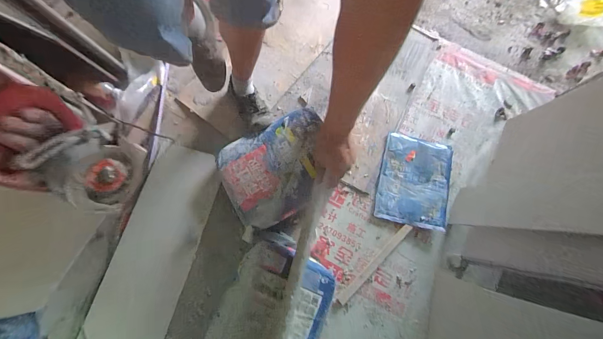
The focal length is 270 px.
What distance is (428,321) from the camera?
84.3 centimetres

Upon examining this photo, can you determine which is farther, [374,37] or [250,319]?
[250,319]

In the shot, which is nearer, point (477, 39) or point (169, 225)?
point (169, 225)

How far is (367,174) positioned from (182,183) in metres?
0.677

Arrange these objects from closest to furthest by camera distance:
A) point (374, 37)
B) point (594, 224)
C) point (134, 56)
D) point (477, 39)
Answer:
point (374, 37) < point (594, 224) < point (134, 56) < point (477, 39)

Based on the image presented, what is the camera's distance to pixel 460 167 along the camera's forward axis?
3.225 feet

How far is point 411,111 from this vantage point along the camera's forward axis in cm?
106.6

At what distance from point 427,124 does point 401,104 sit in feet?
0.411

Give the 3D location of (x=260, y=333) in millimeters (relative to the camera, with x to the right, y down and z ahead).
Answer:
(-119, 468, 758)

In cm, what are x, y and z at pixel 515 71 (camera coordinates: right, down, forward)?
(91.9, -41.9, 113.8)

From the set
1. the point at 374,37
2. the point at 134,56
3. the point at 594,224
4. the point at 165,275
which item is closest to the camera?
the point at 374,37

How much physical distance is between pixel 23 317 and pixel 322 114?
3.803ft

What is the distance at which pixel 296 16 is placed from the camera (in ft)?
3.832

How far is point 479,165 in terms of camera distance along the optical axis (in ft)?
3.312

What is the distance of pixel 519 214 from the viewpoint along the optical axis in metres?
0.850

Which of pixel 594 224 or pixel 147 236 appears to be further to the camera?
pixel 147 236

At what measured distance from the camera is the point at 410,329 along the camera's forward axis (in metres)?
0.833

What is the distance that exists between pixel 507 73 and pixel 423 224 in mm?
786

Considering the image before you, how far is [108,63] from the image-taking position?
3.189ft

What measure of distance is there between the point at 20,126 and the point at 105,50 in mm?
808

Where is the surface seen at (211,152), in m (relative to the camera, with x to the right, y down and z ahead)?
(-0.331, -0.064, 0.971)

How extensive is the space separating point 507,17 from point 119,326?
6.664 feet

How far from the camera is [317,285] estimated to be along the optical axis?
0.796 meters
